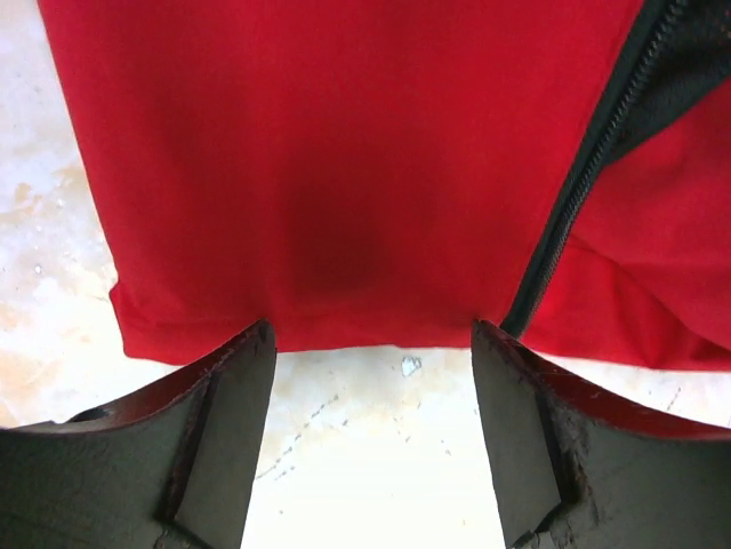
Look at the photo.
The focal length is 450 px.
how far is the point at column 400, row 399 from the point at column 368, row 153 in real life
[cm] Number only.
10.1
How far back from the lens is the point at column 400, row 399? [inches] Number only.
7.3
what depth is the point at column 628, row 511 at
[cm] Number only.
6.0
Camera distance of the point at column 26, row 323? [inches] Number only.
6.2
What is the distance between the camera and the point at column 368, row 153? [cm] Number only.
13.8
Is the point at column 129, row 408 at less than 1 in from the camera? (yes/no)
No
